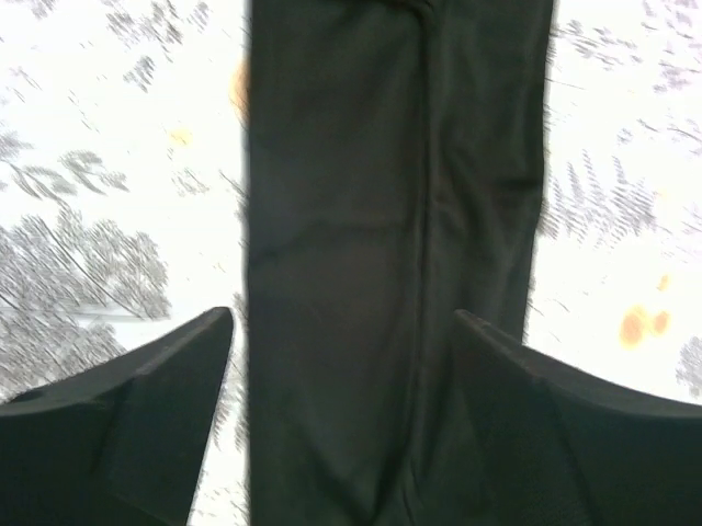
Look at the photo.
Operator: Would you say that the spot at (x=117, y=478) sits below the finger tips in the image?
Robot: yes
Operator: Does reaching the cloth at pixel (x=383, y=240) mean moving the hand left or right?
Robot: right
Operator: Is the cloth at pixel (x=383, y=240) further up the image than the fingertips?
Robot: yes
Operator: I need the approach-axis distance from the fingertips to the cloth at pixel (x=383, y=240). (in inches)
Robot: 4.0
